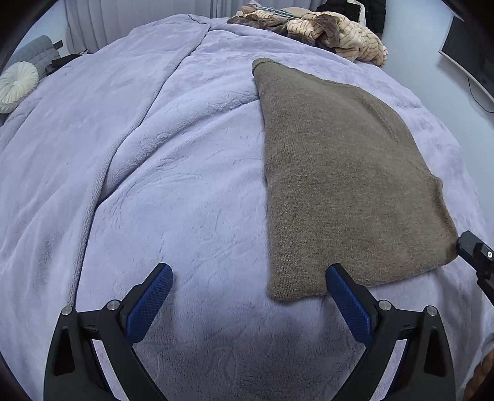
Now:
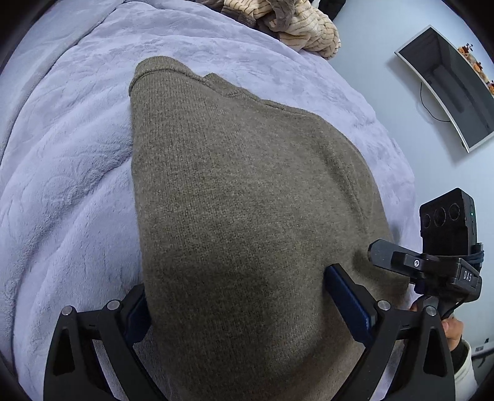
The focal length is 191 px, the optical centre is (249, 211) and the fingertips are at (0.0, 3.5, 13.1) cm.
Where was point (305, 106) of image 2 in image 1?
[351, 84]
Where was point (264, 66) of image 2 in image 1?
[323, 67]
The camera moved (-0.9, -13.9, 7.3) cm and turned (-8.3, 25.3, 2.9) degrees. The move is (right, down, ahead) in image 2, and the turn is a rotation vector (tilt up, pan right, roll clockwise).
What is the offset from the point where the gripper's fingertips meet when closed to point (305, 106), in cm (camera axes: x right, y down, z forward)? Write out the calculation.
Match in image 1: (351, 84)
Lens distortion: too large to triangulate
Depth ≈ 21.0 cm
Right of the camera ≈ 7.2 cm
Down from the camera ≈ -13.4 cm
Offset = (right, down, depth) − fingertips = (7.2, -13.4, 21.0) − (0.0, 3.5, 13.1) = (7.2, -16.9, 7.9) cm
Would the fingertips close on that exact spot? no
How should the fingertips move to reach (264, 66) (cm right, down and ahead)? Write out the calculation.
Match in image 1: (323, 67)
Lens distortion: too large to triangulate
Depth ≈ 19.4 cm
Right of the camera ≈ 1.9 cm
Down from the camera ≈ -18.6 cm
Offset = (right, down, depth) − fingertips = (1.9, -18.6, 19.4) − (0.0, 3.5, 13.1) = (1.9, -22.1, 6.3) cm
Would the fingertips close on that exact spot? no
